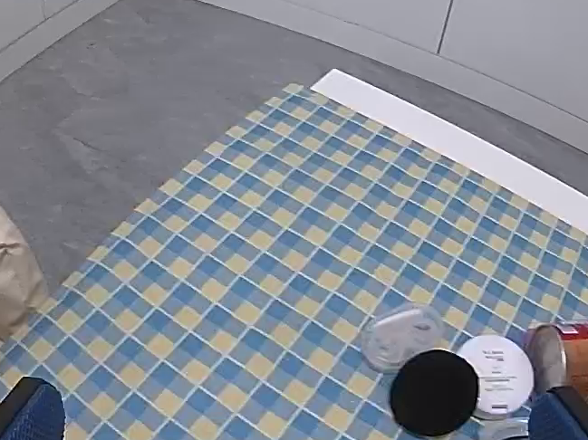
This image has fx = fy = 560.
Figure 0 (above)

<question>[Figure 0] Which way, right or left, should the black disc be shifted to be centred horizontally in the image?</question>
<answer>left</answer>
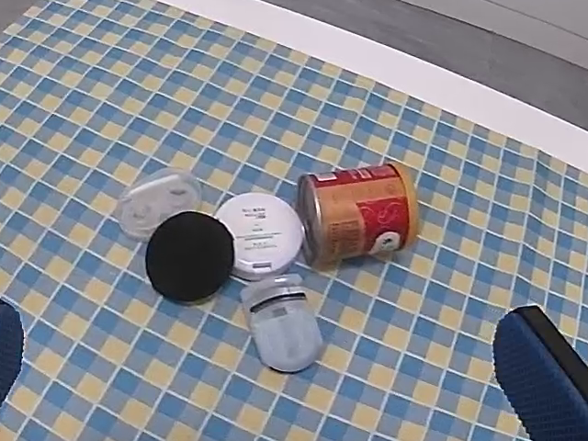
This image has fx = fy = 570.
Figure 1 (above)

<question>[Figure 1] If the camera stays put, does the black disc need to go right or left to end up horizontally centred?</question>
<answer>right</answer>
